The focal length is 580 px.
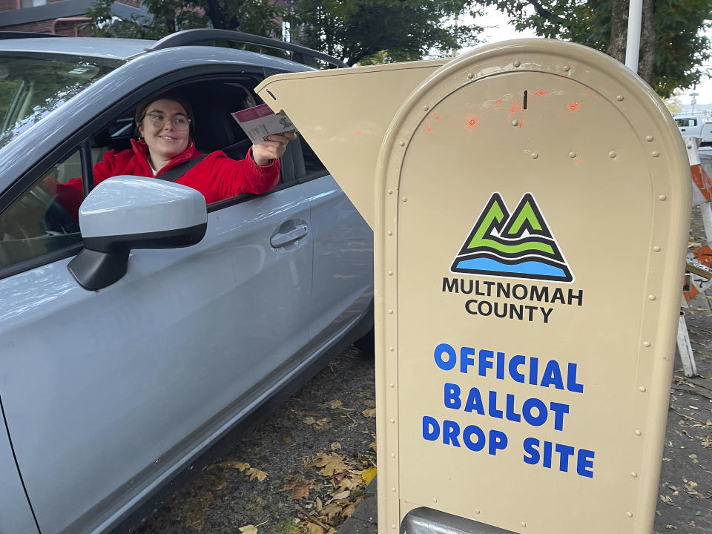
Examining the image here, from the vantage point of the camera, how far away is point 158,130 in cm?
234

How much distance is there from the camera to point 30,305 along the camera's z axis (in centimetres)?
153

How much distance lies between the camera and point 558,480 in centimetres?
149

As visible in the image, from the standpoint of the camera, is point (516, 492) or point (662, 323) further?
point (516, 492)

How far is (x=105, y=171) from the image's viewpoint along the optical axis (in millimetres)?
2502

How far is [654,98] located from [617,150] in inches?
5.0

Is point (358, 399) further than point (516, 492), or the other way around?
point (358, 399)

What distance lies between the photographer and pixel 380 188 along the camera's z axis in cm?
152

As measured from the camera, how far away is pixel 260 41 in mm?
2891

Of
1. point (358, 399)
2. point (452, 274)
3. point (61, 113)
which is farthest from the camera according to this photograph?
point (358, 399)

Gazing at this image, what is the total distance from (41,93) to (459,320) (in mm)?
1592

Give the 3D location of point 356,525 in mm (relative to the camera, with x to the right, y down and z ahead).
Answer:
(1, 1034, 2334)

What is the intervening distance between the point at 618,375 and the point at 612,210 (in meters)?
0.39

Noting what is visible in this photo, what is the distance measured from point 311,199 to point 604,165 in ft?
5.26

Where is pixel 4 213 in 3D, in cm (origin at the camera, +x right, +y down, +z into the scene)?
(-94, -14, 156)

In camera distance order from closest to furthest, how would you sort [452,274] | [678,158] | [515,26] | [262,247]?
[678,158], [452,274], [262,247], [515,26]

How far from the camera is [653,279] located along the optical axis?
128 centimetres

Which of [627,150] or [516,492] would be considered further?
[516,492]

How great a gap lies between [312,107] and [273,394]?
1.30 meters

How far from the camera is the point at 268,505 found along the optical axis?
2.53 metres

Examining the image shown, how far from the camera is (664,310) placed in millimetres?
1281

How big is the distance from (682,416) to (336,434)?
1886 millimetres

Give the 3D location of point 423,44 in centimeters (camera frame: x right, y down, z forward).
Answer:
(161, -532, 1397)
